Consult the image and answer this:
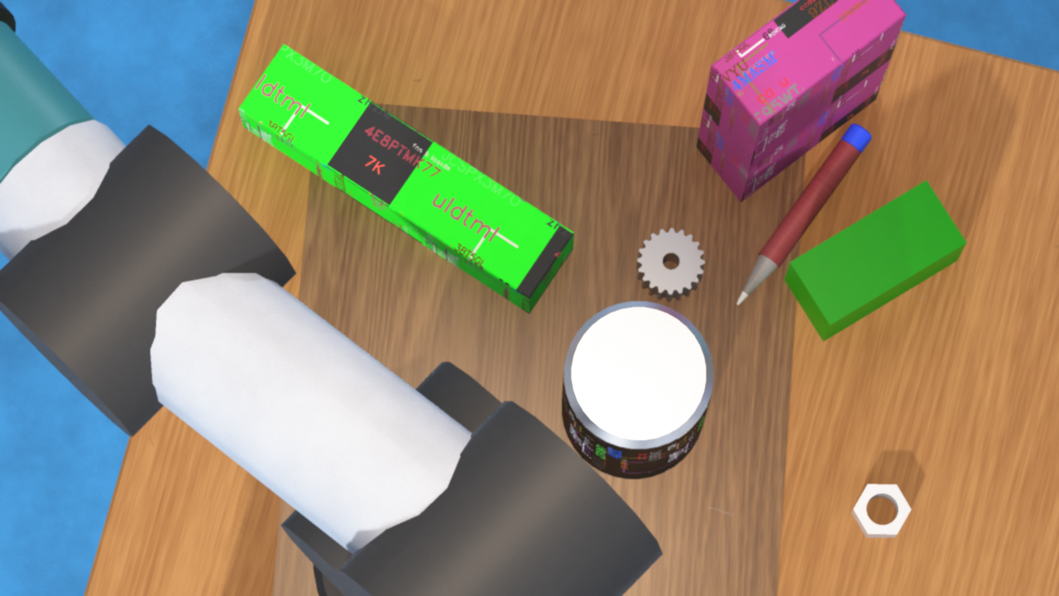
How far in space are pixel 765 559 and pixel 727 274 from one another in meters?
0.151

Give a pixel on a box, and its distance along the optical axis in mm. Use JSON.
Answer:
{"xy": [406, 178], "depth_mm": 2108}

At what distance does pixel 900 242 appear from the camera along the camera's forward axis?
2098 mm

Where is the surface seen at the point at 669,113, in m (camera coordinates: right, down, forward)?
(0.074, -0.097, 2.159)

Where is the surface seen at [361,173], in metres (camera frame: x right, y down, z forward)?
(-0.086, -0.064, 2.109)

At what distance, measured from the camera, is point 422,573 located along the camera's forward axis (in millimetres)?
1830

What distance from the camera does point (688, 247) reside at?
6.966 ft

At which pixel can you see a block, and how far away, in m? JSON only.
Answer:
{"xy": [874, 260], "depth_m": 2.096}

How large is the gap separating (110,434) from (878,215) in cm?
94.7

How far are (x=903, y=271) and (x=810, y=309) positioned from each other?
0.054m

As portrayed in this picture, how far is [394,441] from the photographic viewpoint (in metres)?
1.863

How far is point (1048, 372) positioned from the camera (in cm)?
213.4

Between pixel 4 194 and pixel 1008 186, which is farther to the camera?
pixel 1008 186

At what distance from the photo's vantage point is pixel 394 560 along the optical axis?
1.838m

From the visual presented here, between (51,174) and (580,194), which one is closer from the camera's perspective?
(51,174)

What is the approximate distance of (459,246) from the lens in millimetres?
2102

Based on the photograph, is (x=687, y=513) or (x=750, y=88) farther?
(x=687, y=513)

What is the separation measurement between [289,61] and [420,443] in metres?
0.325

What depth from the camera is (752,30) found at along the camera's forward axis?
85.36 inches
